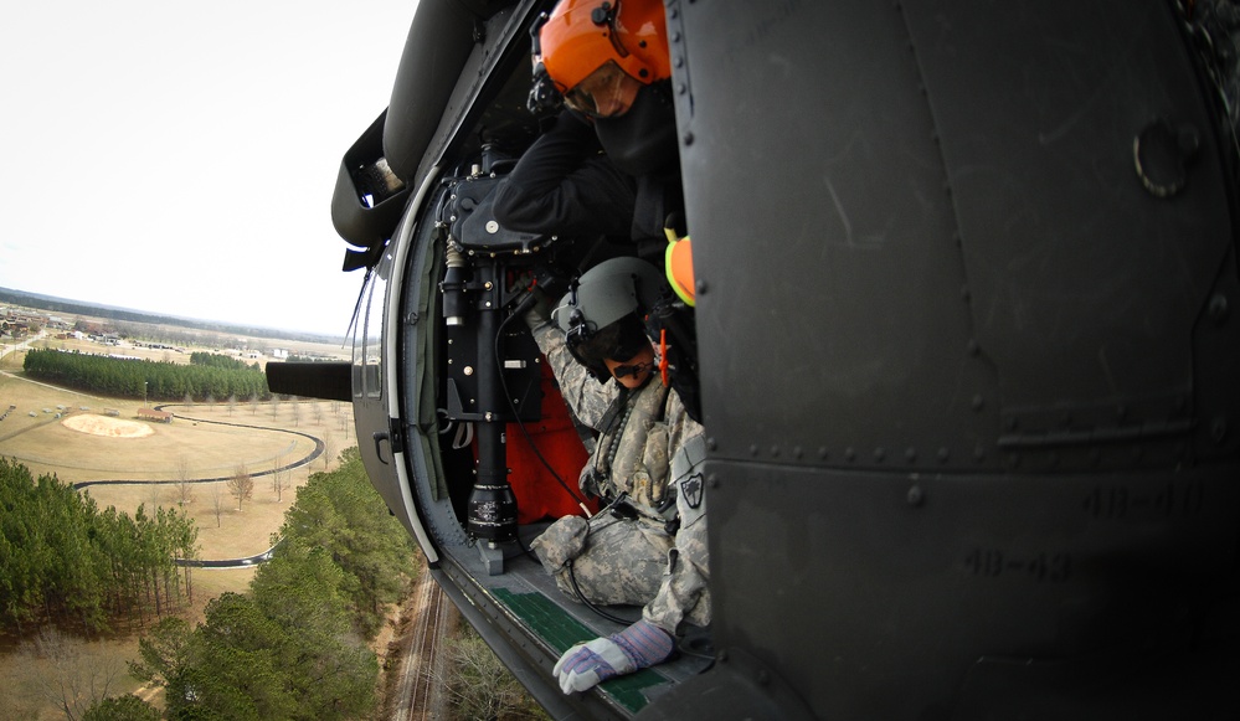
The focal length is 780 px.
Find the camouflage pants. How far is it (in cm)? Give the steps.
Pixel: (606, 557)
Endpoints: (530, 546), (667, 565)
Size in pixels = √((667 - 530)² + (565 - 546)²) = 138 px
True size ≈ 35.5 cm
Distance from the camera = focal length · true size / size in pixels = 780 · 35.5 / 138 = 200.7 cm
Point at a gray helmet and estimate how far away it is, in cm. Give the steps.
Pixel: (608, 312)
Endpoints: (575, 358), (644, 261)
Size in pixels = √((644 - 575)² + (358 - 261)²) = 119 px
True size ≈ 29.8 cm
Distance from the camera = focal length · true size / size in pixels = 780 · 29.8 / 119 = 195.3 cm
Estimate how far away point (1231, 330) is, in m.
0.85
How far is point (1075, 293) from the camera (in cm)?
87.4
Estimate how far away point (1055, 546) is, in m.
0.89
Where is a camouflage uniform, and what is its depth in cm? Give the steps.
Pixel: (646, 485)
Endpoints: (554, 326), (660, 627)
Size in pixels = √((660 - 554)² + (627 - 326)²) = 319 px
True size ≈ 81.8 cm
Distance from the camera = focal length · true size / size in pixels = 780 · 81.8 / 319 = 200.0 cm
